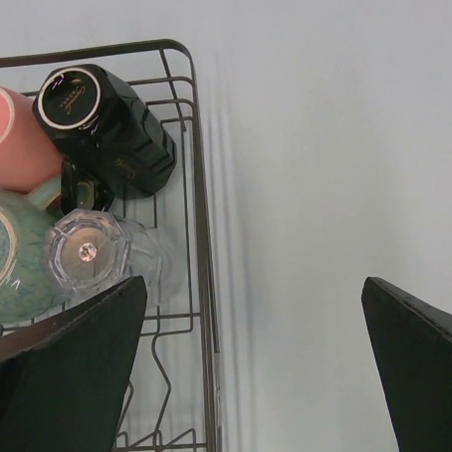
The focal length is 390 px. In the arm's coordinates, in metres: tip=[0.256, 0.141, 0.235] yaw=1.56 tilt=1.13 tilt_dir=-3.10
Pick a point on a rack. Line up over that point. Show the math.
Rack: pixel (168, 428)
Going straight down, the gripper lands at: (282, 313)
Offset right in the image ≈ -0.105 m
Offset up in the image ≈ -0.101 m
Image right, in the arm's axes = (cos(yaw), sin(yaw)) = (cos(1.56), sin(1.56)) = (0.011, 1.000)
Image up, in the arm's axes = (-sin(yaw), cos(yaw)) = (-1.000, 0.011)
Move = offset right × image right + offset up × image up = -0.105 × (0.011, 1.000) + (-0.101) × (-1.000, 0.011) = (0.100, -0.106) m
Goal = tip + move = (0.256, 0.141) + (0.100, -0.106) = (0.356, 0.035) m
Length of the move = √(0.100² + (-0.106)²) = 0.146 m
Lined up before the move (within 0.02 m)? 0.146 ≥ 0.02, so no
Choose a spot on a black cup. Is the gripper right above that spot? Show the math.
Black cup: pixel (91, 113)
Going straight down, the gripper lands at: (282, 313)
Offset right in the image ≈ -0.119 m
Offset up in the image ≈ 0.127 m
Image right, in the arm's axes = (cos(yaw), sin(yaw)) = (cos(1.56), sin(1.56)) = (0.011, 1.000)
Image up, in the arm's axes = (-sin(yaw), cos(yaw)) = (-1.000, 0.011)
Move = offset right × image right + offset up × image up = -0.119 × (0.011, 1.000) + 0.127 × (-1.000, 0.011) = (-0.128, -0.118) m
Goal = tip + move = (0.256, 0.141) + (-0.128, -0.118) = (0.128, 0.023) m
Length of the move = √((-0.128)² + (-0.118)²) = 0.174 m
Lined up (within 0.02 m)? 0.174 ≥ 0.02, so no
